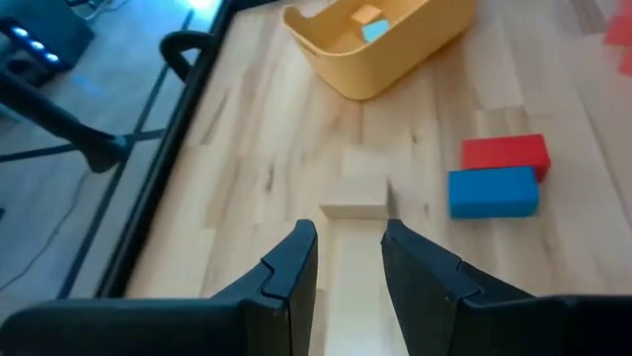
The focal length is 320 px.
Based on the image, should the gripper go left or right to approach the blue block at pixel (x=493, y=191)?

right

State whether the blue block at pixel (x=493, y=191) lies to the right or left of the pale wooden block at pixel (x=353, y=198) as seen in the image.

right

